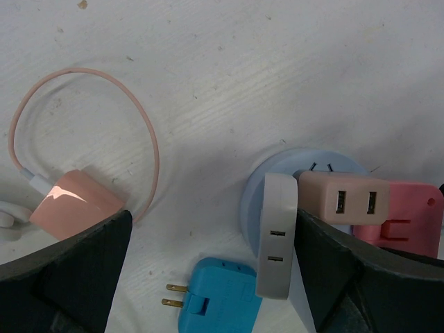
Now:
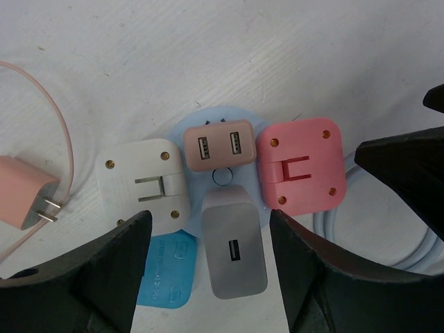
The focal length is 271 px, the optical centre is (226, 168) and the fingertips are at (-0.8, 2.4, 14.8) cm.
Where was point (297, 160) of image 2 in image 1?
[399, 222]
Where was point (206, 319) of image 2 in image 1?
out of view
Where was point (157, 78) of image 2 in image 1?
[246, 108]
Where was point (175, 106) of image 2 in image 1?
[260, 140]
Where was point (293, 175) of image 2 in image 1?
[392, 236]
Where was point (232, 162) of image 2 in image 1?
[364, 222]
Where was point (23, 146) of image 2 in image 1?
[92, 159]
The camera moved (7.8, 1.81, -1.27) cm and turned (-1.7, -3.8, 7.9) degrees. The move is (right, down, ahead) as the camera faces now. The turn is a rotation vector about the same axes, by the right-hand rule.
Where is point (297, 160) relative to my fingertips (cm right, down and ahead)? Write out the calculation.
Match in image 1: (399, 222)
Lens distortion: small
Corrected for the turn = (399, 222) rotated by (1.7, 3.8, -7.9) degrees = (430, 190)
Shift in x = 430 - 297 = 133 px
Pixels from centre = 430 - 226 = 204 px
Depth = (focal length * move right - pixels from centre * move ahead) / shift = (271 * 7.8 - 204 * (-1.27)) / 133 = (2113.8 - (-259.08)) / 133 = 2372.88 / 133 = 17.8 cm
Right of the camera = (x - centre x) * depth / focal length = (297 - 226) * 17.8 / 271 = 4.7 cm
Down from the camera = (y - centre y) * depth / focal length = (160 - 168) * 17.8 / 271 = -0.5 cm
Offset = (right, down, depth) - fingertips = (4.7, -0.5, 17.8) - (-0.8, 2.4, 14.8) = (5.5, -2.9, 3.0) cm
Would the fingertips close on that exact spot? no
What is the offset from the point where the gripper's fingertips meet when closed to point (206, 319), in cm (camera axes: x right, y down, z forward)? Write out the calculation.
Match in image 1: out of view, so can't triangulate
Estimated depth ~ 23.9 cm
Right of the camera = (x - centre x) * depth / focal length = (206 - 226) * 23.9 / 271 = -1.8 cm
Down from the camera = (y - centre y) * depth / focal length = (319 - 168) * 23.9 / 271 = 13.3 cm
Offset = (right, down, depth) - fingertips = (-1.8, 13.3, 23.9) - (-0.8, 2.4, 14.8) = (-1.0, 10.9, 9.1) cm
Would the fingertips close on that exact spot? no
